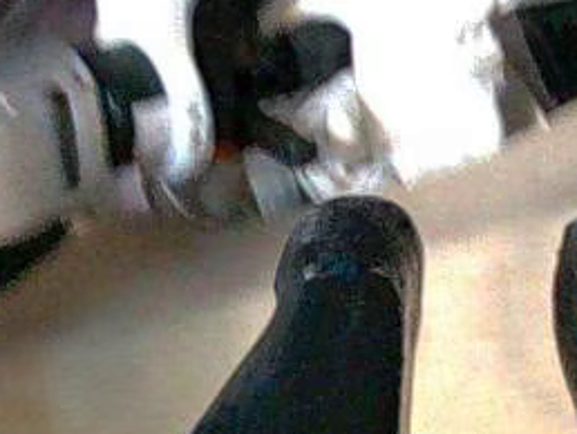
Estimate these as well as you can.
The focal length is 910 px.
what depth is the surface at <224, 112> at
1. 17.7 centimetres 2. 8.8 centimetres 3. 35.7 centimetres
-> 3
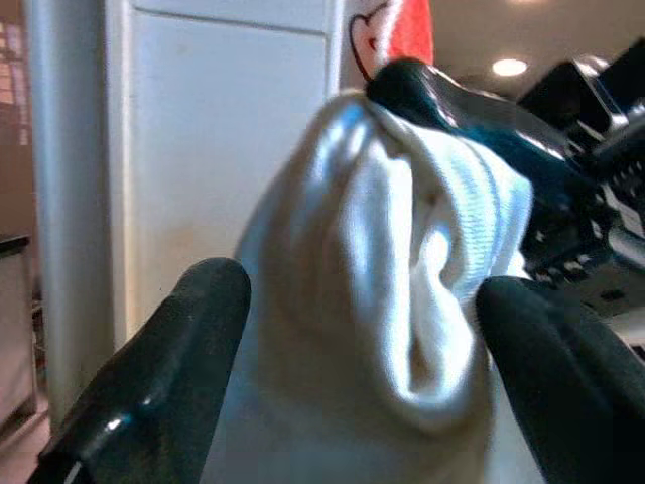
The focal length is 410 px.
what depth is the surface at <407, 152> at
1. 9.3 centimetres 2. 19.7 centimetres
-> 1
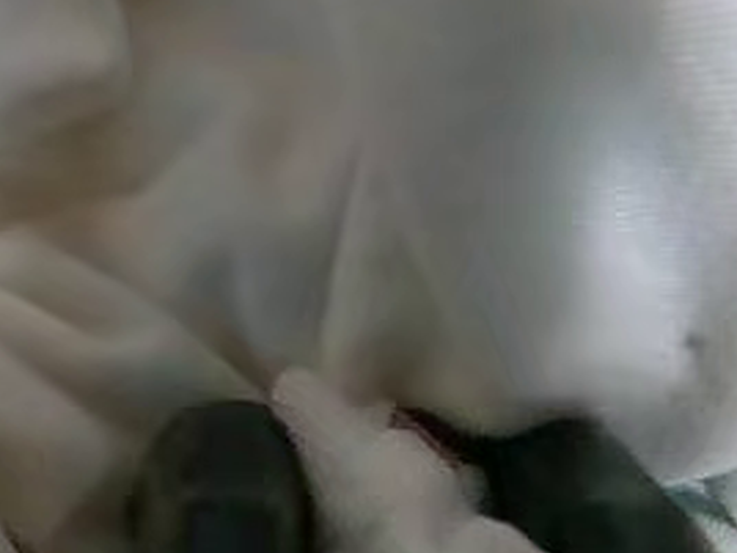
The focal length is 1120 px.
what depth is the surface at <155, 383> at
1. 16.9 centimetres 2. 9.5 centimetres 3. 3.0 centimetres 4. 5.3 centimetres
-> 2
